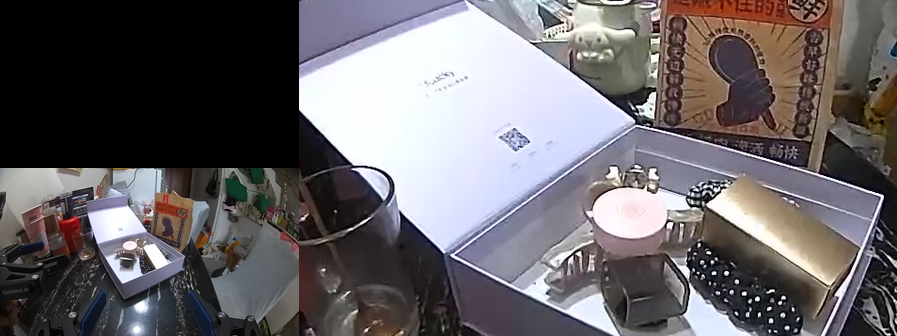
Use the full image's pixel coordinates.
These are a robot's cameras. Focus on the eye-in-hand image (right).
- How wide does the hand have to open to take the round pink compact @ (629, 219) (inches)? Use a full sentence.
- Measured across, the round pink compact @ (629, 219) comes to 1.9 inches.
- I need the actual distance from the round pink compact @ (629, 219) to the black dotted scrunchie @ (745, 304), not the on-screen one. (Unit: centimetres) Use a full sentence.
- The distance of the round pink compact @ (629, 219) from the black dotted scrunchie @ (745, 304) is about 9.4 centimetres.
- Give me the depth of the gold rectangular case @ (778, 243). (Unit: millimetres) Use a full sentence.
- The z-distance from the camera to the gold rectangular case @ (778, 243) is 356 millimetres.
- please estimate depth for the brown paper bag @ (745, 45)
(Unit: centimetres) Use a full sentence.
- The camera sees the brown paper bag @ (745, 45) at a depth of 45.6 centimetres.
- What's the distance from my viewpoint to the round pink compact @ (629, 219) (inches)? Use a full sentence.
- Seen from the camera, the round pink compact @ (629, 219) lies at a depth of 14.9 inches.
